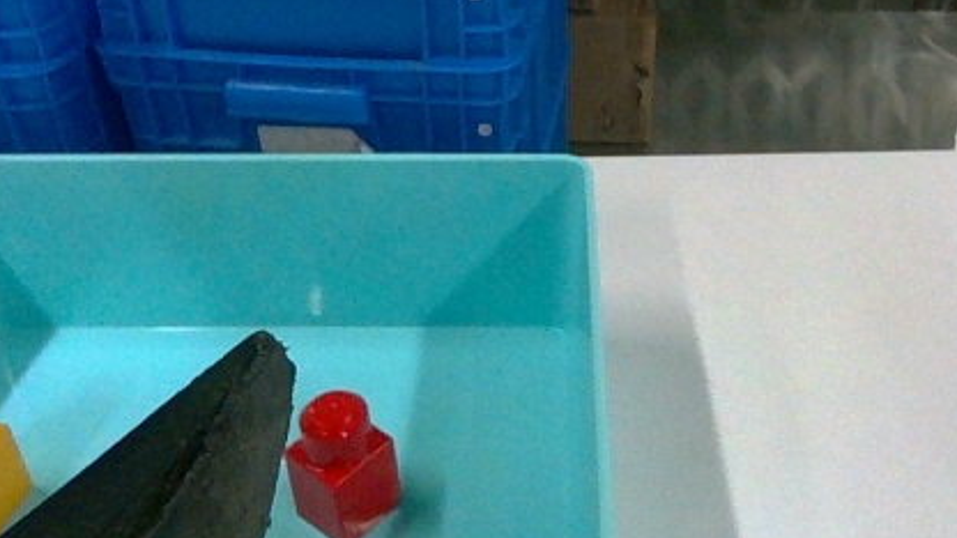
Q1. What's the along-axis gap between the gripper tips and the blue box at (70,286)? Use centimetres. Answer in a sentence.
A1. In the pointing direction, the distance still to close between the jaws and the blue box at (70,286) is 28.5 cm.

Q2. The red block — how far ahead of the fingertips along the approach axis? Use centimetres. Answer in a sentence.
A2. In the gripper's forward direction, the gap from the tips to the red block measures 16.6 cm.

Q3. How do I reposition the tool tip sideways and up or down so it's aimed at the red block? Use centimetres. Answer in a sentence.
A3. Pointing the fingers straight at the red block calls for a shift of 10.1 cm to the left and 21.2 cm down.

Q4. Horizontally speaking, is the blue box at (70,286) right of the tool tip? Reply YES or NO.
A4. NO

